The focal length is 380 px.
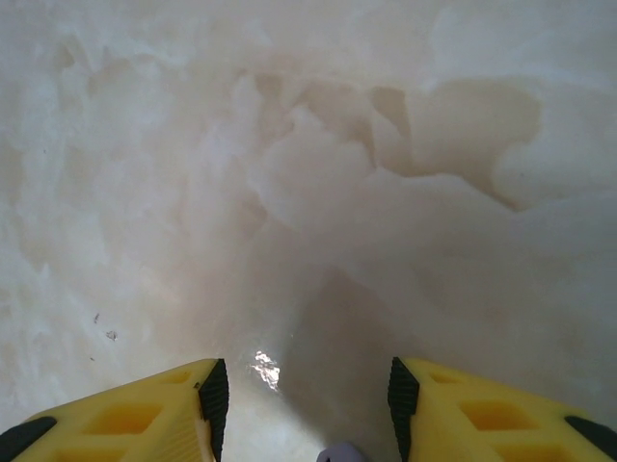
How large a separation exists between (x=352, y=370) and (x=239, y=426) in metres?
0.04

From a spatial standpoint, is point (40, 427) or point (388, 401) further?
point (388, 401)

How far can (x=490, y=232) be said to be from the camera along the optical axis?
0.09 metres

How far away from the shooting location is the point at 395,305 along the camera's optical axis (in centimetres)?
9.5

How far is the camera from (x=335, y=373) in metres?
0.10

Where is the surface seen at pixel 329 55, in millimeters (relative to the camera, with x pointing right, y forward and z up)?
(6, 103, 49)

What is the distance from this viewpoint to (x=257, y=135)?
0.367 feet

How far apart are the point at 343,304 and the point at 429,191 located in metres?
0.04

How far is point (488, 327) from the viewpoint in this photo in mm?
86

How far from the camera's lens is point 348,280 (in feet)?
0.33

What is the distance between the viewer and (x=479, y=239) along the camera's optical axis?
0.09 meters

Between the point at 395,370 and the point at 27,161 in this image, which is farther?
the point at 27,161

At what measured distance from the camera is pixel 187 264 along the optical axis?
0.12 meters

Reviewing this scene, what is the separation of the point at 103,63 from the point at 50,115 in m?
0.03

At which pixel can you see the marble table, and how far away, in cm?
[308, 173], 10.5 cm

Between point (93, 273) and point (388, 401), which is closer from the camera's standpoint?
point (388, 401)

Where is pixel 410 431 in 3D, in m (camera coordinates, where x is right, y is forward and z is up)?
(0.022, 0.081, -0.042)
